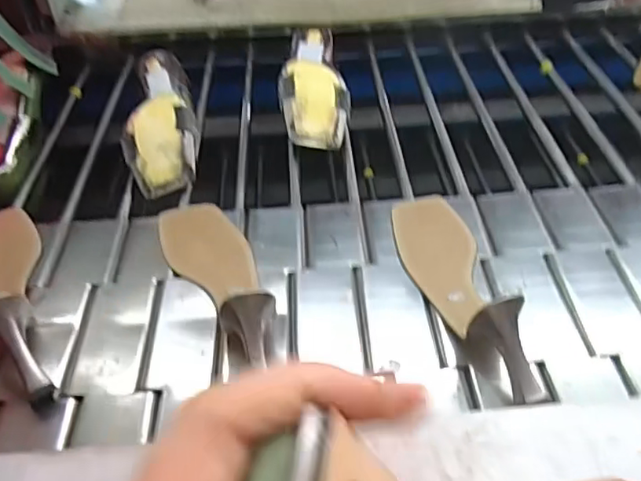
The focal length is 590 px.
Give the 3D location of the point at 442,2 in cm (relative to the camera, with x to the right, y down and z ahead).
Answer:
(20.0, -39.0, 96.6)

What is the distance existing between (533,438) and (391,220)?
0.288 meters

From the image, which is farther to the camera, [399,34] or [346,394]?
[399,34]

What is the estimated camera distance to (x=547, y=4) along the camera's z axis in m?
0.942

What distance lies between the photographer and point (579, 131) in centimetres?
77.6

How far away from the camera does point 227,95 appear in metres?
0.945

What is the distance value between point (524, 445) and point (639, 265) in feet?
0.920

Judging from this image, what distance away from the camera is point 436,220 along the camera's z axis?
2.027 feet

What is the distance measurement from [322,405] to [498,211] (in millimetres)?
542

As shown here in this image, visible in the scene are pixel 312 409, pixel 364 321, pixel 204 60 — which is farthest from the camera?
pixel 204 60

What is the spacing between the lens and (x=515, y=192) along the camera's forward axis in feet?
2.189

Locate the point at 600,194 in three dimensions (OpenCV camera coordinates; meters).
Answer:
(0.315, -0.052, 0.663)

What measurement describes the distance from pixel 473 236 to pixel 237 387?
50.9 cm

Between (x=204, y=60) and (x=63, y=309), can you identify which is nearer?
(x=63, y=309)

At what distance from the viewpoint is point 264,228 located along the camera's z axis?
63.3cm

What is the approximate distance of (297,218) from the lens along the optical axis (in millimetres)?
640

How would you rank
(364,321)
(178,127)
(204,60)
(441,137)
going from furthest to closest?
(204,60), (441,137), (178,127), (364,321)

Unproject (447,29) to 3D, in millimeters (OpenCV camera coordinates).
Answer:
(211, -350, 977)

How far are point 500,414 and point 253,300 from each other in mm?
207

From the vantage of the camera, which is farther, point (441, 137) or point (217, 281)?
point (441, 137)

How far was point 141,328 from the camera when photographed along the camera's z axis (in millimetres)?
539

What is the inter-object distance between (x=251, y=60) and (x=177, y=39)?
0.131 metres

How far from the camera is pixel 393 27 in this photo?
0.968m
